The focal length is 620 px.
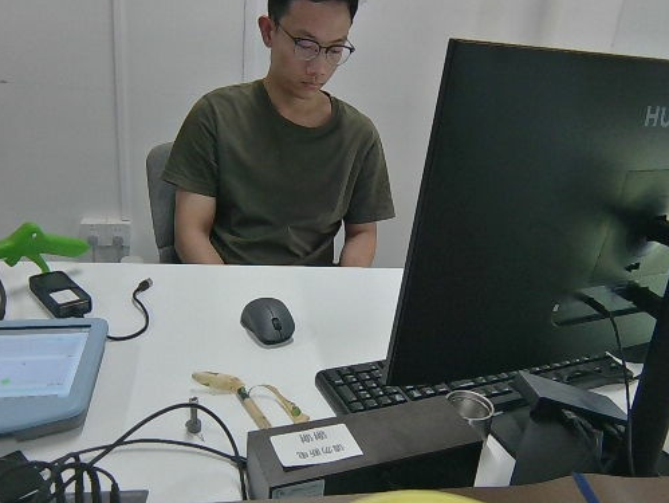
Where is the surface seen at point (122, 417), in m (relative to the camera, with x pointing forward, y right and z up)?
(0.719, -0.243, -0.191)

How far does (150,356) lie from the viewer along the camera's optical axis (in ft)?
2.760

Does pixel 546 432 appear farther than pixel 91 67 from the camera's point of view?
No

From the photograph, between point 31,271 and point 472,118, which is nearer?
point 472,118

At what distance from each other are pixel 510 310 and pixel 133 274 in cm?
70.1

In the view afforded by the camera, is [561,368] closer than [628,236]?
No

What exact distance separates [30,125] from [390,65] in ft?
4.145

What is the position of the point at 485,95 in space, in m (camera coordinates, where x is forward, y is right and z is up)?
(0.476, 0.117, 0.120)

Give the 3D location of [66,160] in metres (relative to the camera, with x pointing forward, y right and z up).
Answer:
(2.203, -0.931, 0.317)

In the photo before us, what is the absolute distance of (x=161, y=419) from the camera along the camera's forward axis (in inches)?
28.32

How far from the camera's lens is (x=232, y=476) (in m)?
0.646

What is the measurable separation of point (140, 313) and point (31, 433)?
0.983ft

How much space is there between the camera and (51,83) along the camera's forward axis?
210.6 cm

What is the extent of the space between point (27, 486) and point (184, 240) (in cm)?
78.8

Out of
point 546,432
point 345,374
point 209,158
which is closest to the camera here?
point 546,432

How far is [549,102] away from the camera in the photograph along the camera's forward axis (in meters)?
0.501

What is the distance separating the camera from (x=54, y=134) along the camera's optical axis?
7.102 ft

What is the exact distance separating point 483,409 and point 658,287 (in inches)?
9.39

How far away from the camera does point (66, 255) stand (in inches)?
40.41

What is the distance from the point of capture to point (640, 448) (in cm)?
61.6

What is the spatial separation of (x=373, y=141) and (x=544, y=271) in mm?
922

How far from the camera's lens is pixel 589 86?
51.2cm

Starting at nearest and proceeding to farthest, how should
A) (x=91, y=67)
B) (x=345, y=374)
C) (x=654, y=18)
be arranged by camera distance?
(x=345, y=374), (x=654, y=18), (x=91, y=67)
